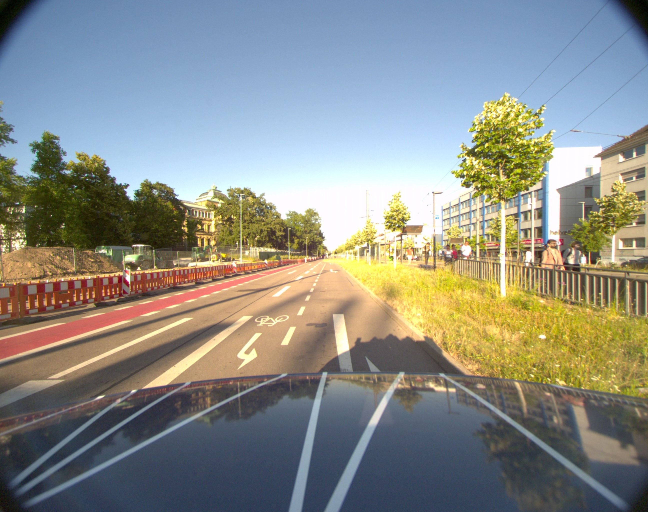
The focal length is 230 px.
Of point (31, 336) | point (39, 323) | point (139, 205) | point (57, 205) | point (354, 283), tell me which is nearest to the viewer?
point (31, 336)

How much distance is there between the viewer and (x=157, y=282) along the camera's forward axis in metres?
11.5

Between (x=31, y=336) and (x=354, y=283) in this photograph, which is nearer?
(x=31, y=336)

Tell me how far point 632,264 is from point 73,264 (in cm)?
3803

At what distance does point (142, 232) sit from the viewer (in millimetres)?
41385

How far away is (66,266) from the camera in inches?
634

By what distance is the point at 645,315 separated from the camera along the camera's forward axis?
4.11 meters

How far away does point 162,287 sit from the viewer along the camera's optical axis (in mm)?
11886

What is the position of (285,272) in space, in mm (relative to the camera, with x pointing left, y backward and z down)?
(4250, -24124, 1467)

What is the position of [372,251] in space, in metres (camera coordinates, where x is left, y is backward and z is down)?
(-6.56, -31.50, -0.96)

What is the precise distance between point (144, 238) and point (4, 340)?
142ft

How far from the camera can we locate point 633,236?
90.9 ft

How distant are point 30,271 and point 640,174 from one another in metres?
58.5

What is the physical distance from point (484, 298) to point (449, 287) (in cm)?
169

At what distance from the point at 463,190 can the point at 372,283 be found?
21.5ft

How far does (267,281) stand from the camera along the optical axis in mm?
15401

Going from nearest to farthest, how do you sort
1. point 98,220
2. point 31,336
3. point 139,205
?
point 31,336 < point 98,220 < point 139,205

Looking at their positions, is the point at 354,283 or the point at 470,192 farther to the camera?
the point at 354,283

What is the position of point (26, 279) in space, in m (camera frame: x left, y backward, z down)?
(17.81, -13.54, 1.26)

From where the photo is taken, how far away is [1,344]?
5002mm

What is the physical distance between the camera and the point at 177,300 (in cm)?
971

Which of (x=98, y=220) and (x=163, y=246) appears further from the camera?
(x=163, y=246)

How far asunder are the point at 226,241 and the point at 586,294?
265 feet
